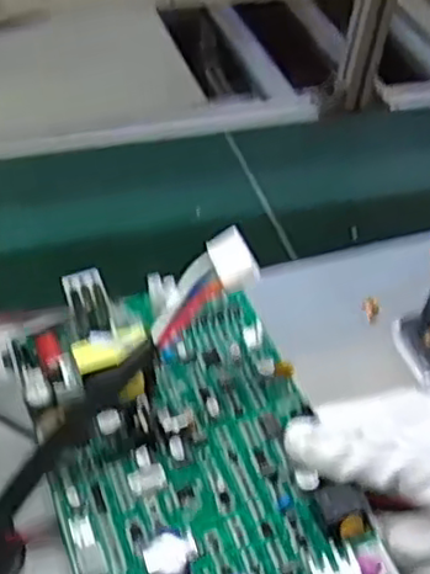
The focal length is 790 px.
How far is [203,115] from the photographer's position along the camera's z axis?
48.16 inches

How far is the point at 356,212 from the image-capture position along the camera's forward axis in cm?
100.5

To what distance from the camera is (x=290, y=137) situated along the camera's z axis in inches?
49.95

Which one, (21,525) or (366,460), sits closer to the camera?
(366,460)

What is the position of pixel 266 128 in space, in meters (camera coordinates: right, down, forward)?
(0.079, -0.243, 1.242)

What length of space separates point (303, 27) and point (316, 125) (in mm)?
319

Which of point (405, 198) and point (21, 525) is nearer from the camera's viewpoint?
point (21, 525)

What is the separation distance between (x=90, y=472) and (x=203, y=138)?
0.886 m

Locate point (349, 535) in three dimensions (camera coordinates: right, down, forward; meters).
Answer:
(0.052, 0.097, 0.302)

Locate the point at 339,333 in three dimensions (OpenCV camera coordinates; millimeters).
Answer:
(74, 28, 474)

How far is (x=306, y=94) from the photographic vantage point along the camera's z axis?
1.225 meters

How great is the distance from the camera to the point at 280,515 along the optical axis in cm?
31.5

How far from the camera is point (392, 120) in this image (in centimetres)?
121.2

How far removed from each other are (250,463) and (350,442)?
0.046 meters

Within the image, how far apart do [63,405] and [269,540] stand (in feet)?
0.337

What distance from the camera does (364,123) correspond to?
1.229 meters

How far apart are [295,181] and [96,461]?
3.291ft

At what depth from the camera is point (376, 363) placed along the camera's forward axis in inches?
17.49

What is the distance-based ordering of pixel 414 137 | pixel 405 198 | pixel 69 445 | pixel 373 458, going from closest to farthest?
pixel 373 458
pixel 69 445
pixel 405 198
pixel 414 137

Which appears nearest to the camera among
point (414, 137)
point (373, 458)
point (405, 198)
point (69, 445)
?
point (373, 458)

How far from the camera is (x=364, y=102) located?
119.5 cm

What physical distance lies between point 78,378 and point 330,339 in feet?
0.629
